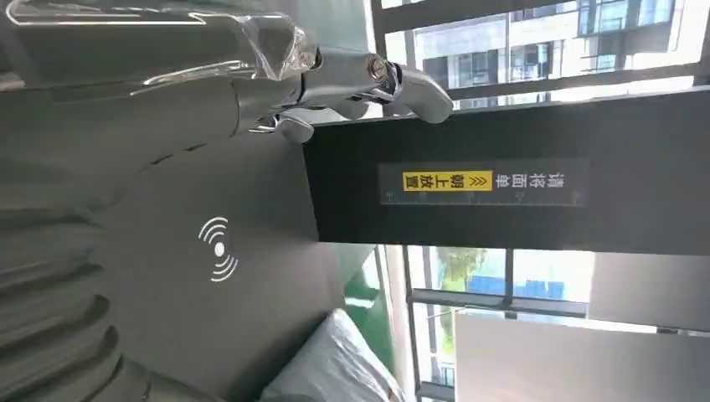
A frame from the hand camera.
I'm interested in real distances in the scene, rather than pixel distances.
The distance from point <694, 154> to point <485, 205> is 165 millimetres.
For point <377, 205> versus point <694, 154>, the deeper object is point <377, 205>.
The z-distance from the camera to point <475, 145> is 352 millimetres.
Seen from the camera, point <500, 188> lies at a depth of 355 millimetres.
